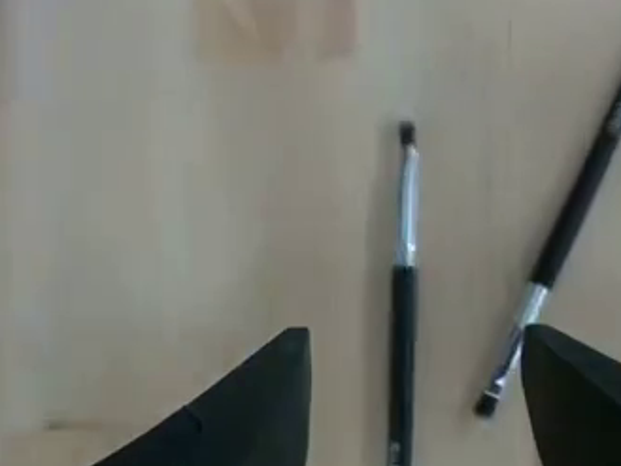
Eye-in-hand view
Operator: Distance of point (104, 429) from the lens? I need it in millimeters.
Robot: Approximately 155 millimeters
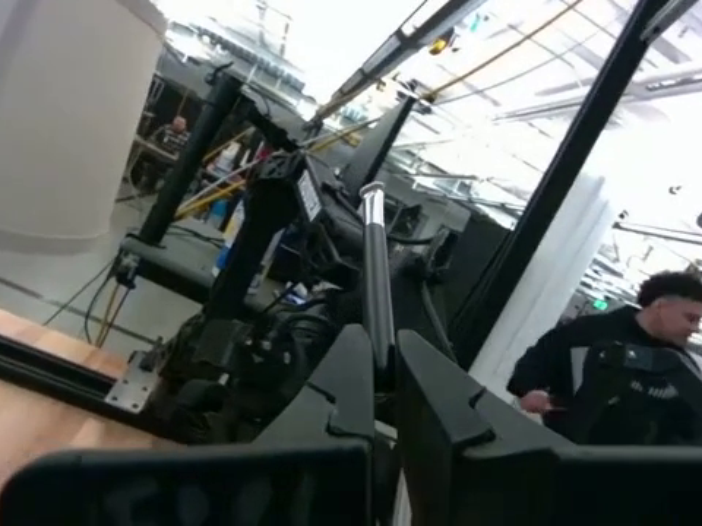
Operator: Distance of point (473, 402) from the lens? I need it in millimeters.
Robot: Approximately 71 millimeters
